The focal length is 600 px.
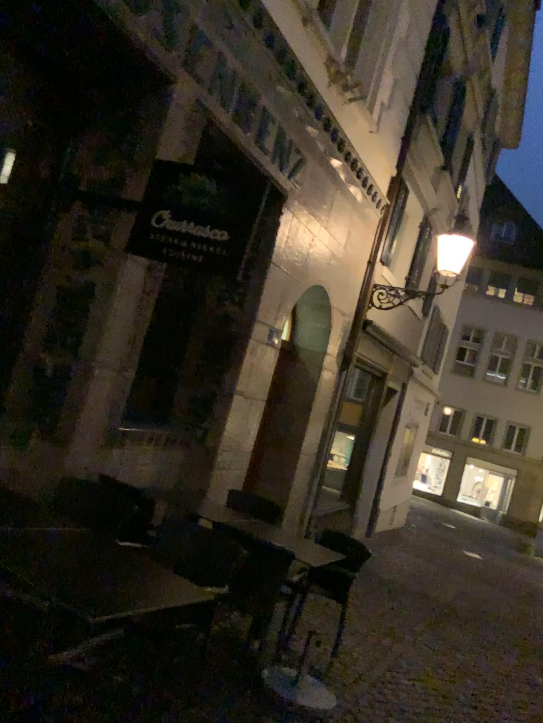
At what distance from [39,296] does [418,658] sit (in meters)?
3.89

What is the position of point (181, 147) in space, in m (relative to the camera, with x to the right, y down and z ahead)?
(-0.59, -1.36, 3.92)

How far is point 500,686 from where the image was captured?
453 cm

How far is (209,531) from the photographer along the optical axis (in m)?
3.15

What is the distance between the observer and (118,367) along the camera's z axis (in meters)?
3.89

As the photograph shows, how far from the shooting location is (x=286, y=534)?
4.23 meters

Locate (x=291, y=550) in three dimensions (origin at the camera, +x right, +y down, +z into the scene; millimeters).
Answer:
(134, 1275, 3859)

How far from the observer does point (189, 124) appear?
13.1ft

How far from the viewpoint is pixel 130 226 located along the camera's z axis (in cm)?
356

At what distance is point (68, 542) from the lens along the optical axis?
2291mm

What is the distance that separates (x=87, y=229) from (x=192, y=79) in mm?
1223

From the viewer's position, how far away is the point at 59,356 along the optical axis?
3.69 meters

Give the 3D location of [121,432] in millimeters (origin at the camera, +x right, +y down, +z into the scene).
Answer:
(-1115, 588, 4469)

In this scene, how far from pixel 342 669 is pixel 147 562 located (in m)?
2.29

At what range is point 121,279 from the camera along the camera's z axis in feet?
12.2
